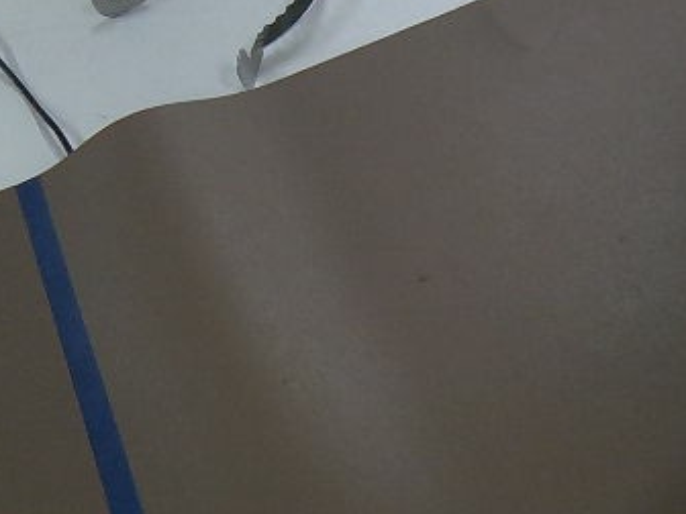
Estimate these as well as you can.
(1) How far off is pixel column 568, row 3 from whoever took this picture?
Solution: 15.6 inches.
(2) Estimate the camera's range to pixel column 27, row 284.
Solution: 14.1 inches.
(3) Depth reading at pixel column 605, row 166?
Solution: 13.7 inches.
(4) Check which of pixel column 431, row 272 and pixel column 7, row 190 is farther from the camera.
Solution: Pixel column 7, row 190.
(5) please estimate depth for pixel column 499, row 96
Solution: 14.7 inches.
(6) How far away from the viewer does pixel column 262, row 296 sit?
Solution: 13.3 inches.
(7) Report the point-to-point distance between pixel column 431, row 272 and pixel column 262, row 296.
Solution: 2.4 inches.
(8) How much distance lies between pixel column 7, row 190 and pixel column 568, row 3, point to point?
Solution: 9.4 inches.
